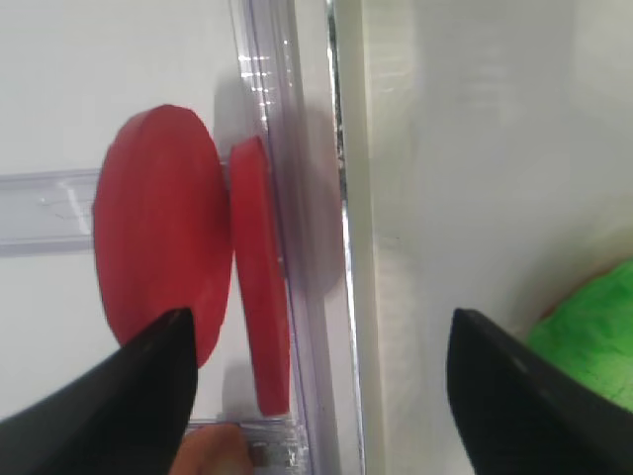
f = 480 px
Operator: Where along the depth axis is pixel [73, 126], counting from the camera? I need it in millimetres.
Robot: About 192 millimeters
Operator: Compare the depth of pixel [568, 114] and pixel [171, 119]. Which is farther?
Robot: Pixel [568, 114]
Operator: Let me know the depth of pixel [210, 420]. I need it in millimetres.
Robot: About 238 millimeters
Operator: Of the two, pixel [539, 180] and pixel [381, 424], which is closest to the camera?
Robot: Pixel [539, 180]
Operator: How much distance separates the camera from pixel [32, 401]? I need it in millimetres.
Robot: About 243 millimeters
Operator: For the log: distance between pixel [381, 424] and pixel [210, 420]? I need it in millimetres.
Robot: About 83 millimeters
